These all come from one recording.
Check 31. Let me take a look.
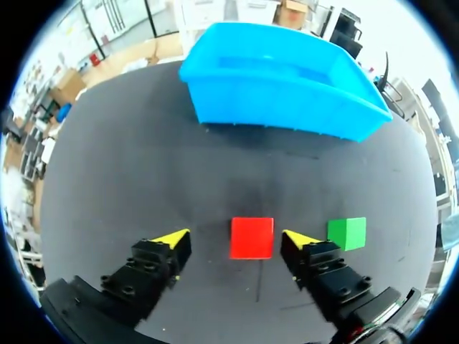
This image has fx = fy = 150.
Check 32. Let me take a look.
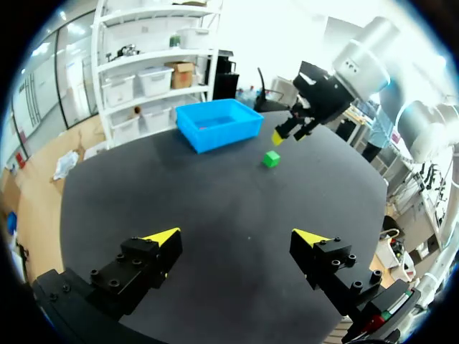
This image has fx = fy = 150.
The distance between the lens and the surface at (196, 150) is 39.2 centimetres.
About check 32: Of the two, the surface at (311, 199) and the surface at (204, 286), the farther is the surface at (311, 199).
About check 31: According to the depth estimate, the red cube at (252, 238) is 9.7 centimetres from the camera.
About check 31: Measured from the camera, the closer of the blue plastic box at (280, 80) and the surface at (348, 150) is the blue plastic box at (280, 80).
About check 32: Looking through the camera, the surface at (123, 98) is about 90.4 centimetres away.
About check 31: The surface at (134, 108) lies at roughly 16.9 centimetres from the camera.
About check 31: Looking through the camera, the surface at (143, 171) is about 14.0 centimetres away.
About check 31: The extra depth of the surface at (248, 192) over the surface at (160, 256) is 7.6 centimetres.
